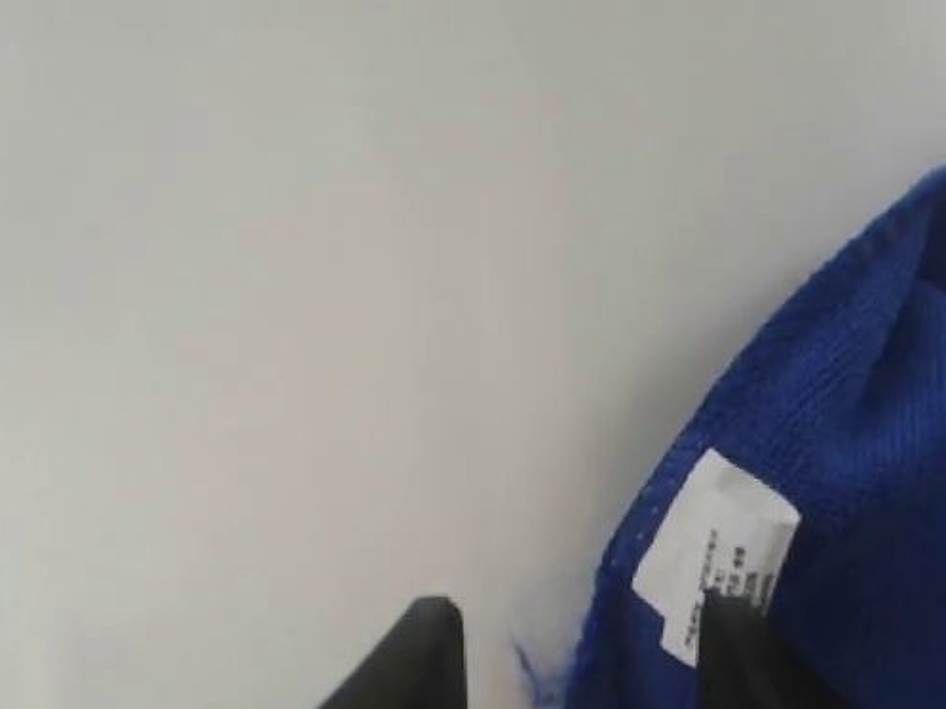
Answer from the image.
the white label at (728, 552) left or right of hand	right
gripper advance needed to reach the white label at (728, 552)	29mm
